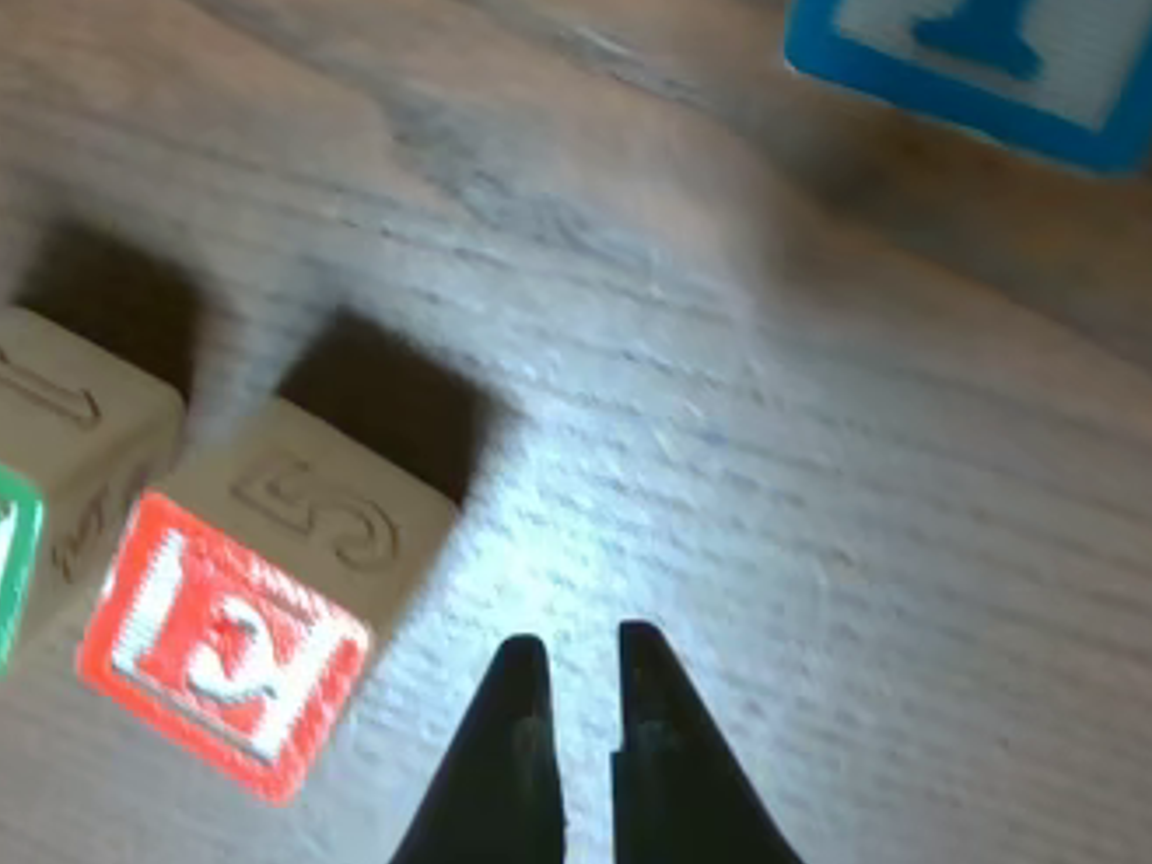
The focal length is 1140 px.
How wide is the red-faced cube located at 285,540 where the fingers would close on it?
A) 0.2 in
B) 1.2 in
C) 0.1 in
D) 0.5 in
B
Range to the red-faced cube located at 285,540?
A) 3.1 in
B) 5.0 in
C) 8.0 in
B
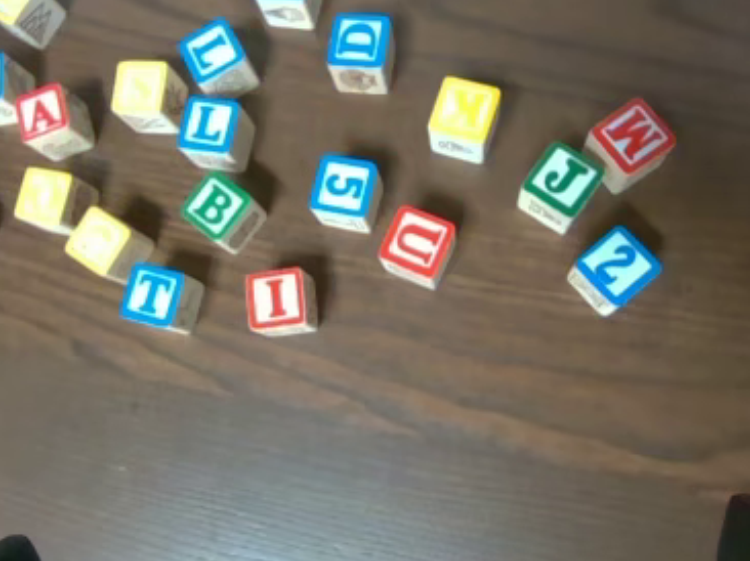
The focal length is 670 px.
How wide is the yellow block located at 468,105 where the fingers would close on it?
1.2 in
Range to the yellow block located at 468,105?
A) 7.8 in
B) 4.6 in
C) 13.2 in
C
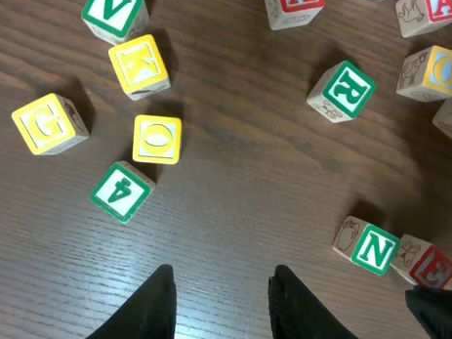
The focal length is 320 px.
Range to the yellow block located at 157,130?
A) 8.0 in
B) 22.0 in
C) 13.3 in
A
